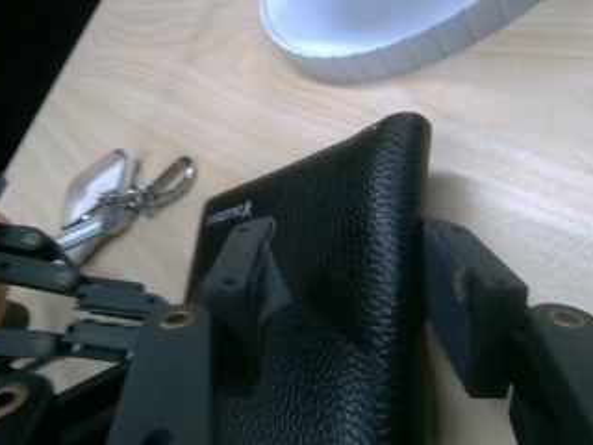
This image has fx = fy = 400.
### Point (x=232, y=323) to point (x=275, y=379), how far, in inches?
~2.2 inches.

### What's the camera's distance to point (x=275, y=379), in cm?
~12.0 centimeters.

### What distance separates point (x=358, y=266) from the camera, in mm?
~114 millimeters.

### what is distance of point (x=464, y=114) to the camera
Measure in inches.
~5.2 inches.

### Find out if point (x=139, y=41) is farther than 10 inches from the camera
Yes.

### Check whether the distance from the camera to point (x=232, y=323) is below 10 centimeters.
Yes.

